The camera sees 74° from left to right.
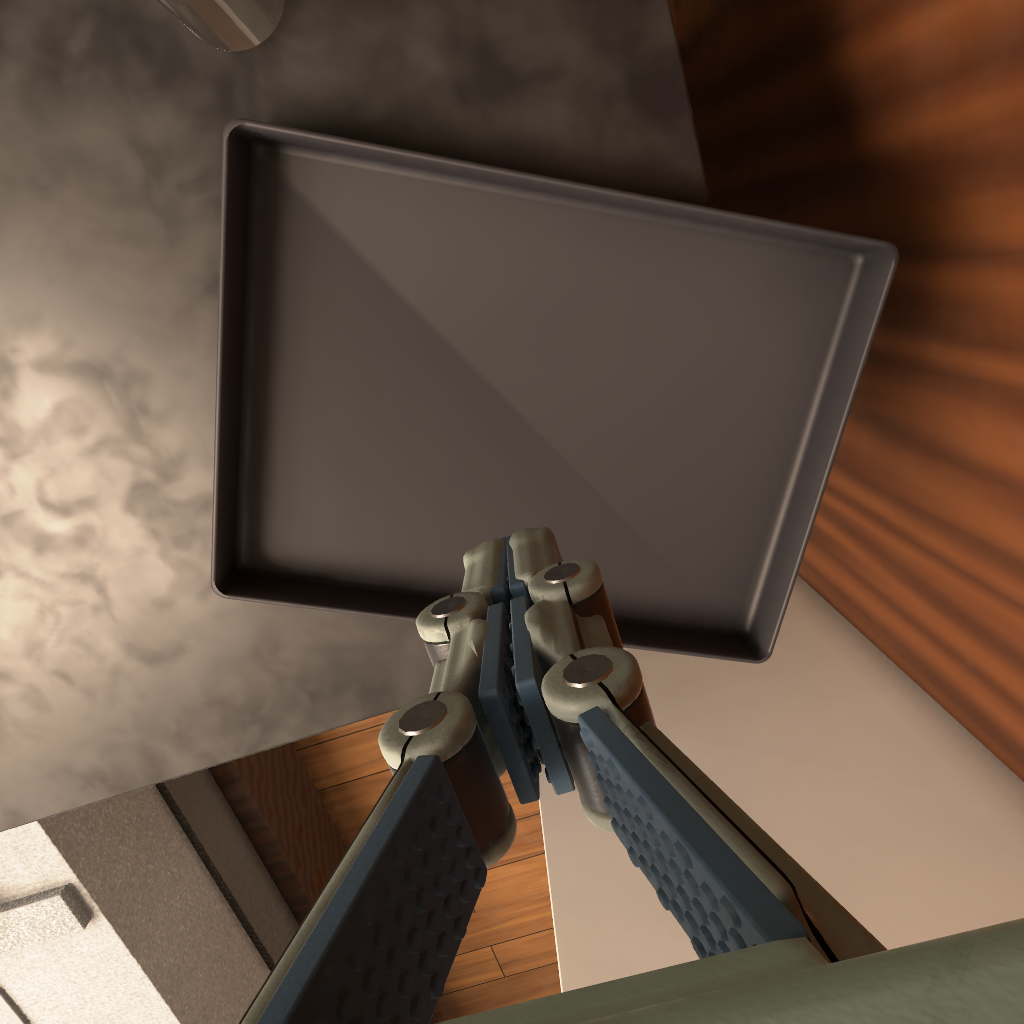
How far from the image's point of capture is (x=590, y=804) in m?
0.11

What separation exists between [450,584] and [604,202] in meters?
0.21

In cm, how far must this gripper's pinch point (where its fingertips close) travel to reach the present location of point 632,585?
22.6

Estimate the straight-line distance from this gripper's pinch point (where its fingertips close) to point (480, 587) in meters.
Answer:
0.02

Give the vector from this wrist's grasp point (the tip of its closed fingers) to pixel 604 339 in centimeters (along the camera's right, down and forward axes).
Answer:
(4.4, -10.9, 17.1)

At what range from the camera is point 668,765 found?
3.30 inches

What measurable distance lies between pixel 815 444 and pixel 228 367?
11.58 inches

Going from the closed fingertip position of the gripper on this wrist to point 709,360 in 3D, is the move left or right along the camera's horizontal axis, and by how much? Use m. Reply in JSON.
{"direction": "right", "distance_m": 0.098}

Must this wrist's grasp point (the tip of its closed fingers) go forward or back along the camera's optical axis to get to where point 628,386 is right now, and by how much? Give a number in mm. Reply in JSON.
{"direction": "forward", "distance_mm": 179}

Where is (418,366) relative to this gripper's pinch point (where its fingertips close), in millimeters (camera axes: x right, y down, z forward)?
(-49, -96, 171)

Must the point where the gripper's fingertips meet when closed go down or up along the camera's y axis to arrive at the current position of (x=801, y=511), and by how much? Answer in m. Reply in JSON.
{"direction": "up", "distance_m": 0.023}

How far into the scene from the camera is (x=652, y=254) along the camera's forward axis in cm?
32.8

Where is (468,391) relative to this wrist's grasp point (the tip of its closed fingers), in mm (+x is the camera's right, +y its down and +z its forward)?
(-24, -84, 176)

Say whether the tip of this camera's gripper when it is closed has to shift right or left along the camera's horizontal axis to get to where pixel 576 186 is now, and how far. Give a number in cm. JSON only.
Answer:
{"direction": "right", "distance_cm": 2.5}

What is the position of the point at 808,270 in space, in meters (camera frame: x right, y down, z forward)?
(0.146, -0.119, 0.334)

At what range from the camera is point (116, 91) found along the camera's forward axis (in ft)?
0.98

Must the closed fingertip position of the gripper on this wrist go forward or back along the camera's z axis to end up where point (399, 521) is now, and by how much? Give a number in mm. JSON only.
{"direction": "forward", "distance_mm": 196}

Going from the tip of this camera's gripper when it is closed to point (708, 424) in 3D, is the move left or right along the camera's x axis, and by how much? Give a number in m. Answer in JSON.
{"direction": "right", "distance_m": 0.101}

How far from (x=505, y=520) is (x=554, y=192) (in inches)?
6.43

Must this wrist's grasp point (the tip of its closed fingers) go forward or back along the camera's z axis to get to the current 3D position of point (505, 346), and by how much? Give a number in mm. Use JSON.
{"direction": "forward", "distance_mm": 169}
